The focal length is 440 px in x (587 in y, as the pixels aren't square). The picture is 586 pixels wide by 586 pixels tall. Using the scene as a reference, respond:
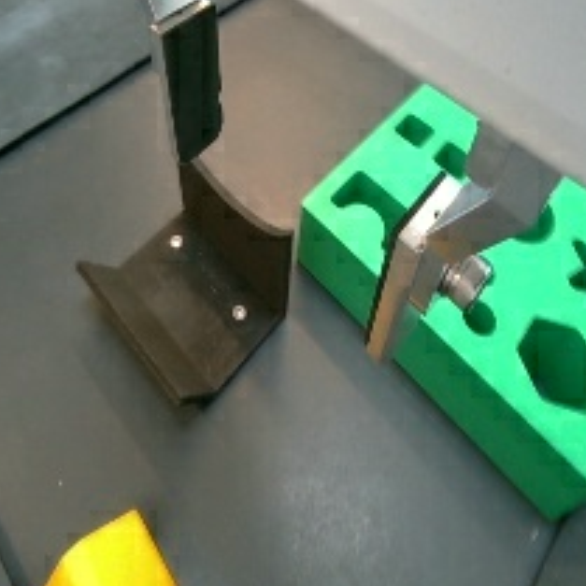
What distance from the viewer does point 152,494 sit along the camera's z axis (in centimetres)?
27.7

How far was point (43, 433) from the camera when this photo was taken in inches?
11.35

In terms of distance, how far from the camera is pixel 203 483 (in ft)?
0.929

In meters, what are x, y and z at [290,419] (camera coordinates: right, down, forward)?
(-0.002, 0.067, 0.309)

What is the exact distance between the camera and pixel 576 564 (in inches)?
10.30

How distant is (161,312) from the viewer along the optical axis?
13.04 inches

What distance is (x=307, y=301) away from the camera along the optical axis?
356 millimetres

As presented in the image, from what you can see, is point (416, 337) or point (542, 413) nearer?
point (542, 413)

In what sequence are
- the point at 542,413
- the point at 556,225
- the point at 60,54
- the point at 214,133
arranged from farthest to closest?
1. the point at 60,54
2. the point at 556,225
3. the point at 542,413
4. the point at 214,133

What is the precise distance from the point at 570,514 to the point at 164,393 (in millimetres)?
274

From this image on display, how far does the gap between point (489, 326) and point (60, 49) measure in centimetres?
43.8

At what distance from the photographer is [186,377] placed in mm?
293

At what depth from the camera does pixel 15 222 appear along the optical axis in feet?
1.214

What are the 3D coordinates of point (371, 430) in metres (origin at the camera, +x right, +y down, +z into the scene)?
(0.055, 0.073, 0.310)

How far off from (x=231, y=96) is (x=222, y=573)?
35.5cm

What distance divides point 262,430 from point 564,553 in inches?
7.59

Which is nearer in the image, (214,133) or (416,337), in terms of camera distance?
(214,133)

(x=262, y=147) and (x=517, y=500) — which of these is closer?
(x=517, y=500)

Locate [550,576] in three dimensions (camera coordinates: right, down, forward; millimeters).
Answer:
(152, 126, 264)

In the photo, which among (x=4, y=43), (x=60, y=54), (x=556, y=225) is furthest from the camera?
(x=60, y=54)

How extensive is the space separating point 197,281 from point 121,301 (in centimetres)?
6.1

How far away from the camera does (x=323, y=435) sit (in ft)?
1.001

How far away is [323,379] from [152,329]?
12.8 cm
